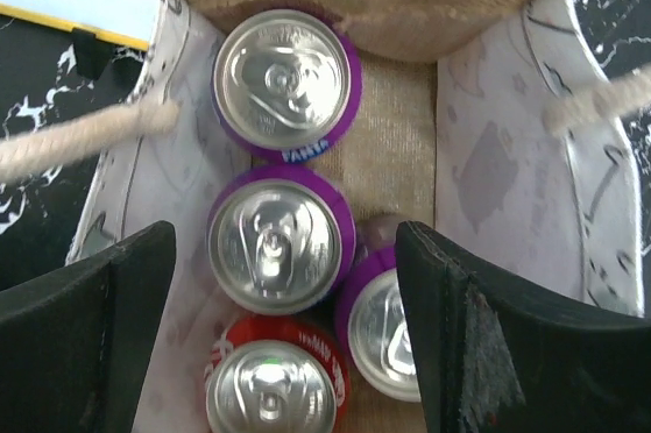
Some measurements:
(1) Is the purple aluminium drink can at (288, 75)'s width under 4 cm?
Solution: No.
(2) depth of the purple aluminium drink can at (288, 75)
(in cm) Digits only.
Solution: 17.7
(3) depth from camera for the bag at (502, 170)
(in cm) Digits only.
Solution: 19.7
